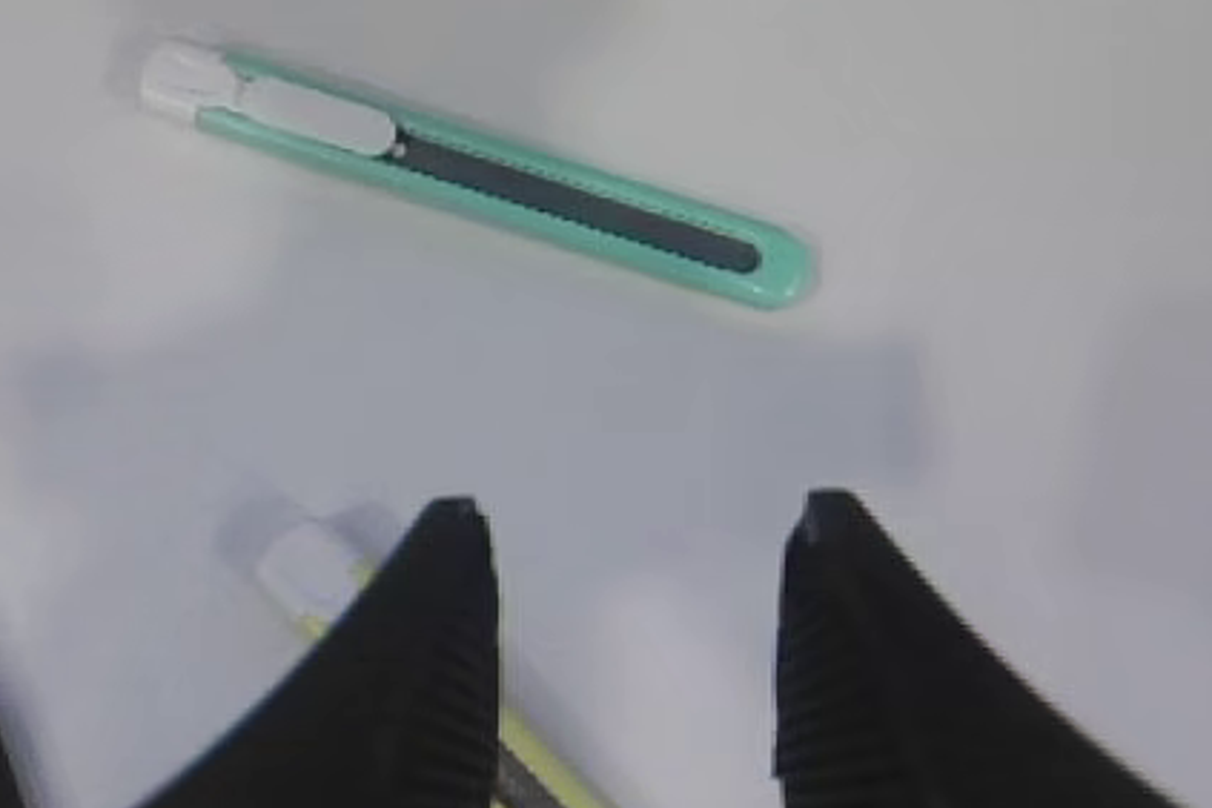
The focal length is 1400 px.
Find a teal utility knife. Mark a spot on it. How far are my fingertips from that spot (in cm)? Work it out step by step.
Where the fingertips would meet: at (631, 535), depth ≈ 12.1 cm
Teal utility knife: at (242, 95), depth ≈ 26.0 cm
Ahead = object depth - fingertip depth = 26.0 - 12.1 = 13.9 cm
Right of the fingertips ≈ -7.3 cm
Down from the fingertips ≈ -5.2 cm
Distance = √(ahead² + right² + down²) = √(13.9² + (-7.3)² + (-5.2)²) = 16.5 cm
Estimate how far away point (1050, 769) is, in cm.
7.7
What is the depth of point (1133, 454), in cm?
25.6
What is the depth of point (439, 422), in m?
0.255
